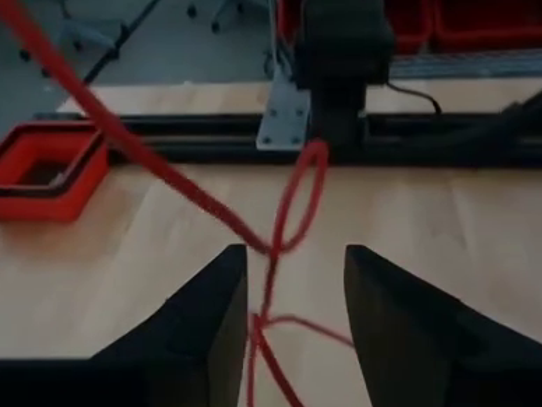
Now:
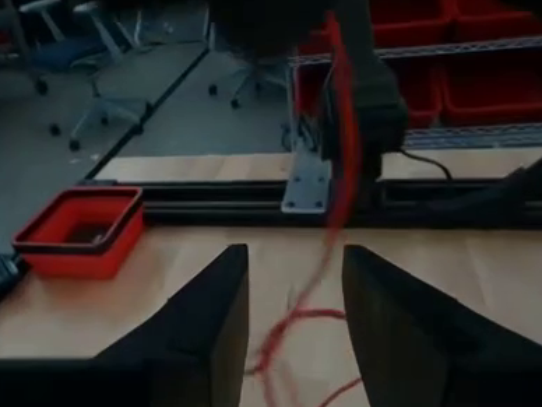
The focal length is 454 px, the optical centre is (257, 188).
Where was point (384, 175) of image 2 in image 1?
[368, 108]
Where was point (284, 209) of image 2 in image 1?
[259, 145]
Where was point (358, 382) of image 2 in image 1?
[332, 332]
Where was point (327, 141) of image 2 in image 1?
[303, 72]
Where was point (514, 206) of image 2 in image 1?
[505, 143]
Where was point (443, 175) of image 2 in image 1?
[432, 108]
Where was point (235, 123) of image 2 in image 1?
[216, 48]
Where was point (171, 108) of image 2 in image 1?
[148, 31]
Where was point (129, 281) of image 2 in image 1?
[92, 224]
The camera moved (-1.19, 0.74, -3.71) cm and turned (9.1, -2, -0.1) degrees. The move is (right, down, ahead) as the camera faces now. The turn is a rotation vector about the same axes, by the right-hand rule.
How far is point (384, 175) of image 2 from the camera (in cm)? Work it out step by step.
Same point in image 1: (368, 108)
Lens distortion: small
Without the rotation = (368, 108) rotated by (-9.1, 2, 0.1) degrees = (383, 181)
Parallax in y = 181 − 175 = 6 px, too small to triangulate
Estimated depth ≈ 56.0 cm
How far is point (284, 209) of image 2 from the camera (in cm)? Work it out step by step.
Same point in image 1: (259, 145)
Lens distortion: small
Without the rotation = (259, 145) rotated by (-9.1, 2, 0.1) degrees = (275, 217)
Parallax in x = 275 − 284 = -9 px, too small to triangulate
Estimated depth ≈ 50.9 cm
